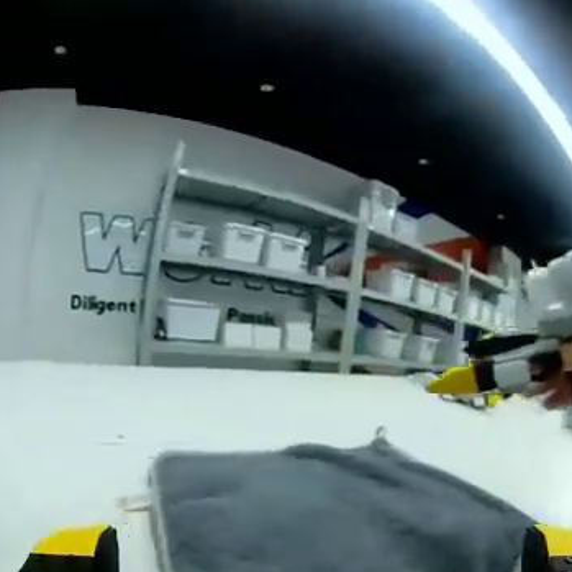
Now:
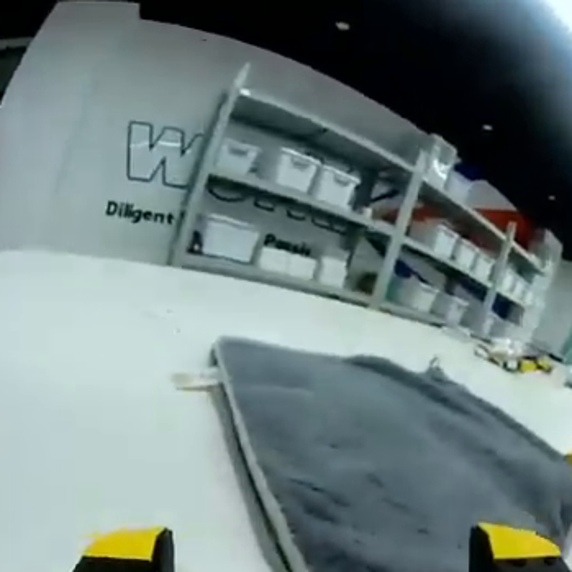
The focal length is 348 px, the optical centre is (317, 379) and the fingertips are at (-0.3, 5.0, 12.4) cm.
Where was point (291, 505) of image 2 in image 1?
out of view
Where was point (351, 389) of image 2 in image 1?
[277, 487]
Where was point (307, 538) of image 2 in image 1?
out of view
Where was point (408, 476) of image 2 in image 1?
out of view
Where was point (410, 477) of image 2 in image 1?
out of view
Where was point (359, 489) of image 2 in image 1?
out of view
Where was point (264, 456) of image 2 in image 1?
out of view
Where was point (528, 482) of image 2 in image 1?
[455, 555]
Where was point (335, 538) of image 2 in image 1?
out of view
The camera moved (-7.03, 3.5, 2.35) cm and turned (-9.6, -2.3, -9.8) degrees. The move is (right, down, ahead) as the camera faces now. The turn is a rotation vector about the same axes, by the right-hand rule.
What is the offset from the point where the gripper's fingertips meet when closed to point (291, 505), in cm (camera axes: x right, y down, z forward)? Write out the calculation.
Match in image 1: out of view, so can't triangulate
Depth by eye ≈ 15.9 cm
Right of the camera ≈ -1.3 cm
Down from the camera ≈ 6.0 cm
Offset = (right, down, depth) - fingertips = (-1.3, 6.0, 15.9) - (-0.3, 5.0, 12.4) = (-1.0, 1.0, 3.5) cm
Between the fingers? no
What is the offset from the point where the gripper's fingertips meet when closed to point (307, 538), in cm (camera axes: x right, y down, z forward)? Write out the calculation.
Match in image 1: out of view, so can't triangulate
Depth by eye ≈ 14.1 cm
Right of the camera ≈ -0.4 cm
Down from the camera ≈ 6.9 cm
Offset = (right, down, depth) - fingertips = (-0.4, 6.9, 14.1) - (-0.3, 5.0, 12.4) = (-0.1, 1.9, 1.7) cm
Between the fingers? no
